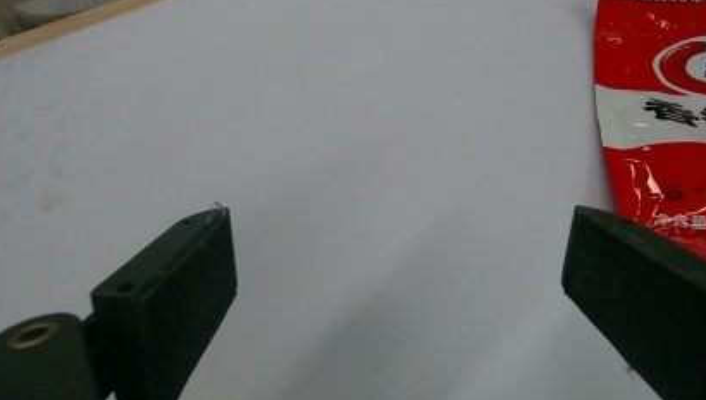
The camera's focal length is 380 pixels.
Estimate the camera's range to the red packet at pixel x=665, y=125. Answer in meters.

approx. 0.189 meters

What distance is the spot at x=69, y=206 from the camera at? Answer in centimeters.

approx. 19.8 centimeters

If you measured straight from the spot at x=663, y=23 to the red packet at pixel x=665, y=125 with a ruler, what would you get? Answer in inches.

approx. 4.3 inches

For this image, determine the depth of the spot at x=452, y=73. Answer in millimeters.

approx. 245 millimeters

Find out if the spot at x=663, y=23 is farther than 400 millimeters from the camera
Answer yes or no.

no

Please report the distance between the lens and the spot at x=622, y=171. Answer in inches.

approx. 7.0 inches

